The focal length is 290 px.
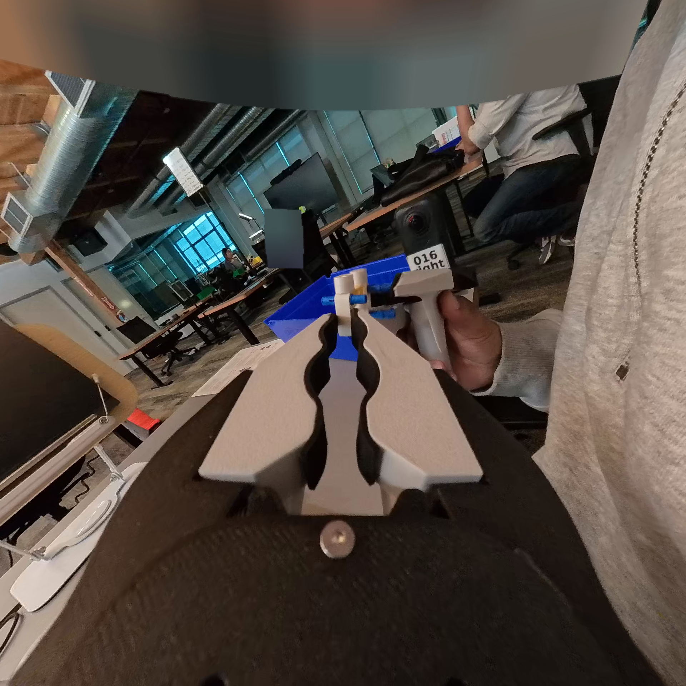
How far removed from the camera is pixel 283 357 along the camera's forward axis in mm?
100

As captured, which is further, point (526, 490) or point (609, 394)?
point (609, 394)

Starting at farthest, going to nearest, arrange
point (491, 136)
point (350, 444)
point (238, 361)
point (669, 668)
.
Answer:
point (491, 136) > point (238, 361) > point (350, 444) > point (669, 668)

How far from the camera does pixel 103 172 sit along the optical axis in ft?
15.082

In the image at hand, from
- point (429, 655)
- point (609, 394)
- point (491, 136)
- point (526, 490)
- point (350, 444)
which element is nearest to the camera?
point (429, 655)

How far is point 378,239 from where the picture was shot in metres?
4.928

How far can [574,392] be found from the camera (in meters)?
0.203

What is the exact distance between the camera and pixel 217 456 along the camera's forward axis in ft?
0.222

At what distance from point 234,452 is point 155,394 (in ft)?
15.799

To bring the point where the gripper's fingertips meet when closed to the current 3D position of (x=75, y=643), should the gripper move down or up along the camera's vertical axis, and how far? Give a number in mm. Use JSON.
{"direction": "down", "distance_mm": 58}

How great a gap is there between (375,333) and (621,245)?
137 mm

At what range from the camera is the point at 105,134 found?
299.8 cm

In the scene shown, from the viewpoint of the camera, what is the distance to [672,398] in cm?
9.4

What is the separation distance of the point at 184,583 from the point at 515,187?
1.930 metres

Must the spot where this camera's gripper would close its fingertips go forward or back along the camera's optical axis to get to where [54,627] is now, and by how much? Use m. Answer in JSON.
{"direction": "back", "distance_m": 0.109}

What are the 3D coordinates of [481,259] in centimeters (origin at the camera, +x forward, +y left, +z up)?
(240.5, -115.4, 69.7)

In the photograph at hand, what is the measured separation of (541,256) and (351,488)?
2097 mm

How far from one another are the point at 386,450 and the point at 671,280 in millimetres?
118

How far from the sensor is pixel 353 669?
0.123 ft

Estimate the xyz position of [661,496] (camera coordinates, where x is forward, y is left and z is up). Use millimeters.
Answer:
(95, -105, -51)

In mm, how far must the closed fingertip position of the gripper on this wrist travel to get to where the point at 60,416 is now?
533

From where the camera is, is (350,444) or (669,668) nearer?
(669,668)

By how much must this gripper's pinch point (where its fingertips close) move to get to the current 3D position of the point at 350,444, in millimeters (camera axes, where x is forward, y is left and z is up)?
(201, -9, -139)

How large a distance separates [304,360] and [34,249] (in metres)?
7.096

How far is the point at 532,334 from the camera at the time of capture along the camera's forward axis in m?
0.299

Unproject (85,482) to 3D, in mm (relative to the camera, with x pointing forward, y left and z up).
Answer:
(2608, 2333, -1264)

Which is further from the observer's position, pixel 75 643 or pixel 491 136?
pixel 491 136
